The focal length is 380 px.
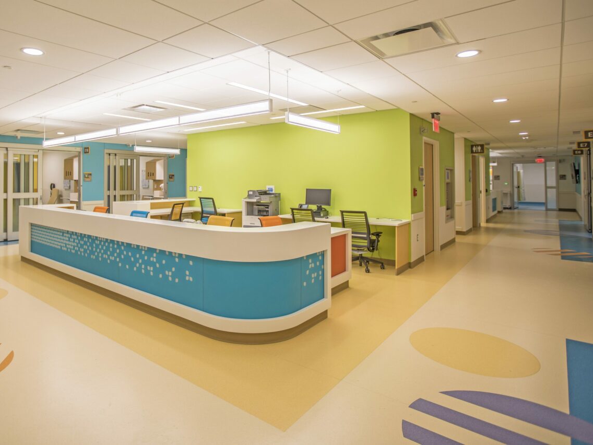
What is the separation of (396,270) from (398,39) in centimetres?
393

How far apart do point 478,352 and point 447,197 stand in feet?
22.6

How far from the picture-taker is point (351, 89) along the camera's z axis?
5356 mm

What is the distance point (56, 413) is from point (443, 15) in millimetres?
4000

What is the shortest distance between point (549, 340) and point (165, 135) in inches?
388

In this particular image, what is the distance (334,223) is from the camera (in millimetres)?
7295

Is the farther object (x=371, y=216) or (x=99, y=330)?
(x=371, y=216)

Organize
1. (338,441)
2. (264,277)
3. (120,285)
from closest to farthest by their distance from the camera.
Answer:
(338,441) → (264,277) → (120,285)

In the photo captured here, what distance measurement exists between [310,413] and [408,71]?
12.5 feet

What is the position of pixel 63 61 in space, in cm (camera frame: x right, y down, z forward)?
(-253, -174, 395)

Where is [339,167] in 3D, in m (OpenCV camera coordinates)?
(0.85, -1.10, 7.58)

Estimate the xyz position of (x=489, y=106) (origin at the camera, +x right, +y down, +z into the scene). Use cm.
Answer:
(325, -196, 653)

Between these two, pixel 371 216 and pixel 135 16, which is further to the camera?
pixel 371 216

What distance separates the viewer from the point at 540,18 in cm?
311

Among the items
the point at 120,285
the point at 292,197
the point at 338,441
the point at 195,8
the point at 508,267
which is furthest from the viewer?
the point at 292,197

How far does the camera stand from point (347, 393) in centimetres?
271

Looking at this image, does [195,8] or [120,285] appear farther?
[120,285]

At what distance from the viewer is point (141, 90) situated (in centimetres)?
533

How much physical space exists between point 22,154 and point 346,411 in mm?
10705

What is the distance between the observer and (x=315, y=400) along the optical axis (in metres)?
2.60

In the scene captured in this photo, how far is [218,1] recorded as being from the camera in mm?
2669

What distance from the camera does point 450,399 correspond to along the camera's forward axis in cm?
265

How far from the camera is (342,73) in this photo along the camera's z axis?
14.8ft
